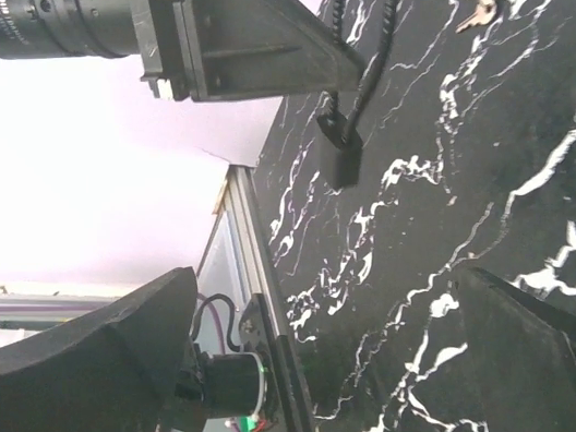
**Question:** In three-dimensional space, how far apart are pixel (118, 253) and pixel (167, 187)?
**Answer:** Approx. 151 mm

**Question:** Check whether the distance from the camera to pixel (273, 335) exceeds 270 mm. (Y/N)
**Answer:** Y

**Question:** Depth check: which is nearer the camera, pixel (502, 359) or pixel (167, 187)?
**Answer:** Pixel (502, 359)

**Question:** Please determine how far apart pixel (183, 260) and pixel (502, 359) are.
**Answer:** Approx. 746 mm

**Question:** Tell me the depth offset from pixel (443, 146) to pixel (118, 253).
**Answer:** Approx. 477 mm

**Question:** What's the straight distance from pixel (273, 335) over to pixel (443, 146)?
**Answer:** Approx. 293 mm

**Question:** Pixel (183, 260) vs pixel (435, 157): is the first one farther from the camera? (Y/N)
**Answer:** Y

